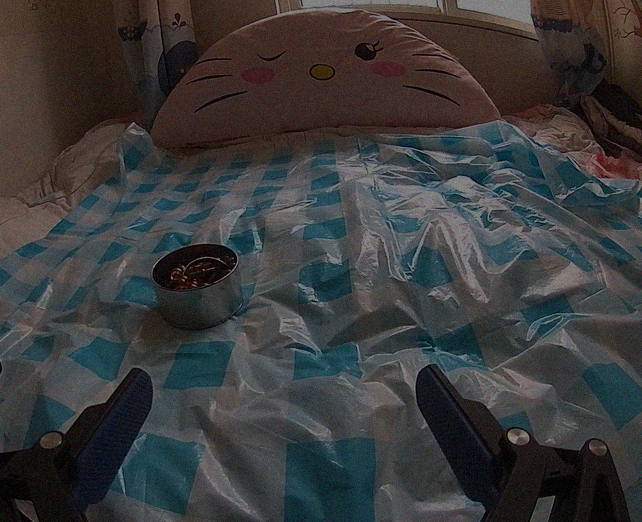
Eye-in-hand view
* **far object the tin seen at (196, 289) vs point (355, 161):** Point (355, 161).
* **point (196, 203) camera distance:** 24.3 inches.
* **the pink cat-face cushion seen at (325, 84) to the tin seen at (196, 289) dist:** 31.7 inches.
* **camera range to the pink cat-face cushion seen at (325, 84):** 34.0 inches.
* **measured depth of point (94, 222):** 21.8 inches.
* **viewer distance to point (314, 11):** 33.5 inches.
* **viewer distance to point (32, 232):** 17.5 inches.
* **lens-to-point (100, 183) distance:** 27.0 inches.
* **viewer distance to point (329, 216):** 18.1 inches.
